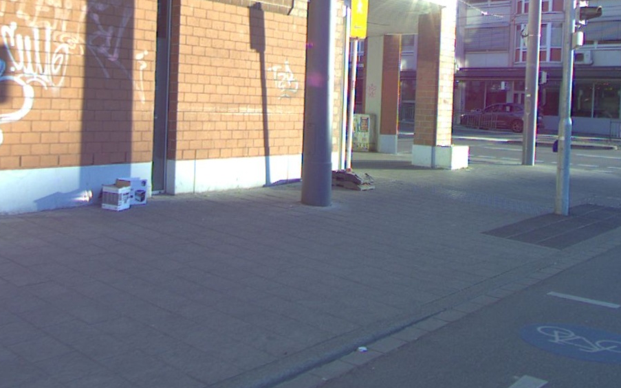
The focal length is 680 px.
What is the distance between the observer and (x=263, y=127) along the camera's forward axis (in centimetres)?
1043

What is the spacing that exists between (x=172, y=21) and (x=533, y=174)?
8.46m

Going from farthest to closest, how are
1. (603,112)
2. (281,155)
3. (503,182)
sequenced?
(603,112) → (503,182) → (281,155)

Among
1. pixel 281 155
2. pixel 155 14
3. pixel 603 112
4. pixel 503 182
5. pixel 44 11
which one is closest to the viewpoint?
pixel 44 11

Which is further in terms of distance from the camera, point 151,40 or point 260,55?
point 260,55

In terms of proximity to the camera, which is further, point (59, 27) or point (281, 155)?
point (281, 155)

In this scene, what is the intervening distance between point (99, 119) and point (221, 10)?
2563 millimetres

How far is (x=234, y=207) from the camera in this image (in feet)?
28.2

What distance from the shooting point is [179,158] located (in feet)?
29.8

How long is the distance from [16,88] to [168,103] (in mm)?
2435

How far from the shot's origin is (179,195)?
9005mm

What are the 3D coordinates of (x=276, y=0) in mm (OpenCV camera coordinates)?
(-506, -2858, 10366)

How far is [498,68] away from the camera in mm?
46736

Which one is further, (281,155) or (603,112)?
(603,112)

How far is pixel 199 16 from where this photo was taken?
357 inches

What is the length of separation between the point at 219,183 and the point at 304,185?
3.99 feet

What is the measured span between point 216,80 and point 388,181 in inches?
148

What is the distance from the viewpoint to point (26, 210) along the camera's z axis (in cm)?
714

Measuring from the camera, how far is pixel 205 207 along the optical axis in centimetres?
835

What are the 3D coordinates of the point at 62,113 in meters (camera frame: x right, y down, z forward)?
(-2.82, -0.85, 7.44)

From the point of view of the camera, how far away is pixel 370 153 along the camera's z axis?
17.8 meters

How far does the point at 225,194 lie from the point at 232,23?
2375mm

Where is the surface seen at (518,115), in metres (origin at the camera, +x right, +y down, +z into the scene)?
(11.40, -4.39, 40.92)
